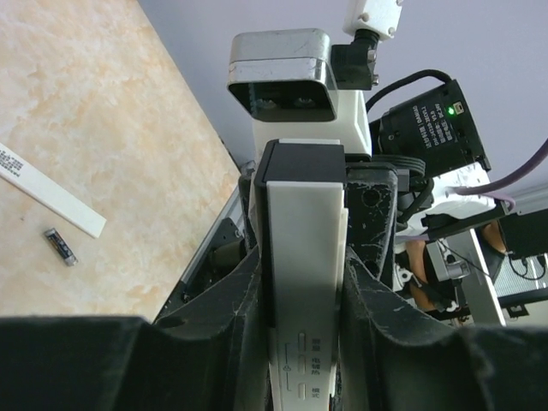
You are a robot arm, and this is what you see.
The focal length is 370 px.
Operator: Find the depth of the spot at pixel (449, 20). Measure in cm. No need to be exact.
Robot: Looks like 60cm.
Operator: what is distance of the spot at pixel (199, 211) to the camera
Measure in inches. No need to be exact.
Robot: 25in from the camera.
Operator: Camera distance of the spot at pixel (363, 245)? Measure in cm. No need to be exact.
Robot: The spot at pixel (363, 245) sits about 16cm away.
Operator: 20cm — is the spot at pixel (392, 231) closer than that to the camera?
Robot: Yes
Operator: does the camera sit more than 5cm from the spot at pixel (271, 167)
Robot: Yes
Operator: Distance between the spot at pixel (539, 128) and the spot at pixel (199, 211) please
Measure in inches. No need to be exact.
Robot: Around 26in, point to point.
